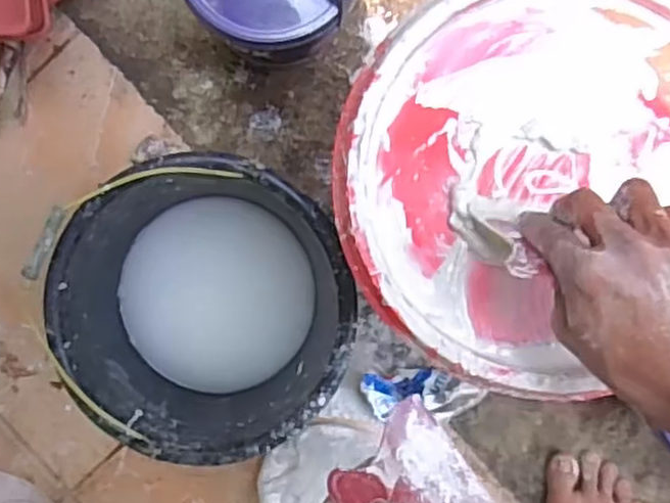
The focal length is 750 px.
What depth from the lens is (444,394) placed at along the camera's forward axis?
857 millimetres

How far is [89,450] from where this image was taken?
90.5 cm

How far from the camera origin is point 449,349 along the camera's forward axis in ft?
1.765

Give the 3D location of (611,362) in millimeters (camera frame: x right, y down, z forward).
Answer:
(149, 60, 422)

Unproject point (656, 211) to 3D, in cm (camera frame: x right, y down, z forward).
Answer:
(18.4, -2.4, 44.5)

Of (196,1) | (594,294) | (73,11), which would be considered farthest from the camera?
(73,11)

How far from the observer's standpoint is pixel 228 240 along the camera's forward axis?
33.98 inches

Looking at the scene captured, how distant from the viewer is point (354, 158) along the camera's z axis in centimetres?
52.9

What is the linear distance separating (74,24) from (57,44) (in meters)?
0.031

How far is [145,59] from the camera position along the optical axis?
0.874m

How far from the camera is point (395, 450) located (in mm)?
479

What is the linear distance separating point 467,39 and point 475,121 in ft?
0.194

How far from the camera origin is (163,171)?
71.1cm

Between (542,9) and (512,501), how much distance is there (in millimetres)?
602

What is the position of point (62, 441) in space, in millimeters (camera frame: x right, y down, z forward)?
(-328, 228, 900)

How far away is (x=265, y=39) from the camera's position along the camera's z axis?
705 millimetres

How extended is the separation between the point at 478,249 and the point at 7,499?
0.682m

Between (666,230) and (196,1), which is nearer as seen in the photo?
(666,230)

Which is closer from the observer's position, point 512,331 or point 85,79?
point 512,331

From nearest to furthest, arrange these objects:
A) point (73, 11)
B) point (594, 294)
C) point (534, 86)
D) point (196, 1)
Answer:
point (594, 294), point (534, 86), point (196, 1), point (73, 11)

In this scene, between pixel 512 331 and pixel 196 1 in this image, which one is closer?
pixel 512 331

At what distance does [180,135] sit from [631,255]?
1.945ft

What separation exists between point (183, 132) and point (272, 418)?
13.86 inches
